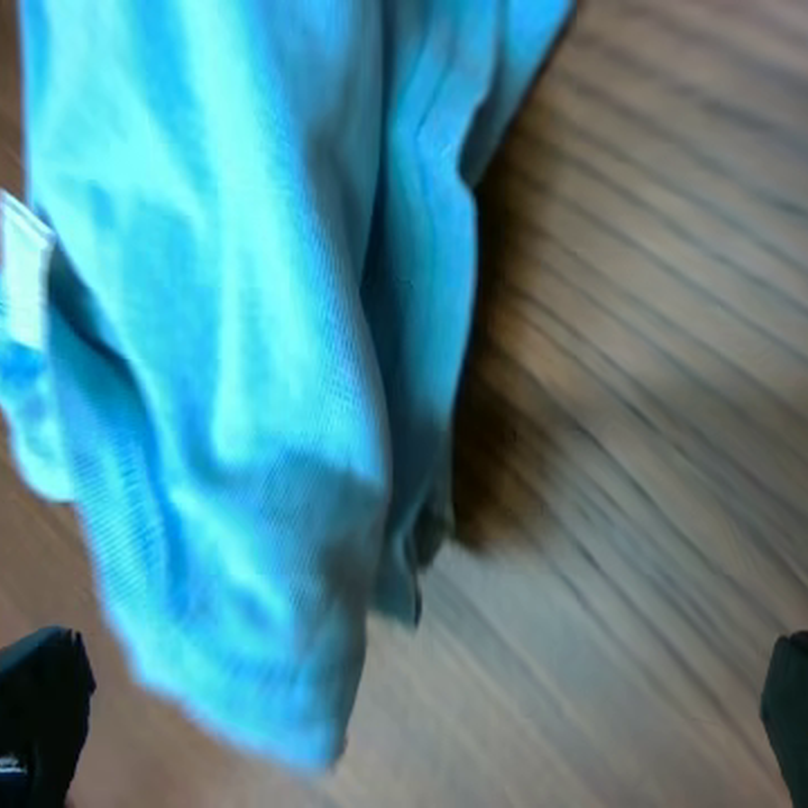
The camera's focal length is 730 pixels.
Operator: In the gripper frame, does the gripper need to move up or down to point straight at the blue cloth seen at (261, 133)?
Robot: The gripper should go up.
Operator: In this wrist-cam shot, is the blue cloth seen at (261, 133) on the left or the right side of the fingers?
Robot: The answer is left.
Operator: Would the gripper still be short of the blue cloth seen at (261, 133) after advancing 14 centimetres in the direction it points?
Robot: no
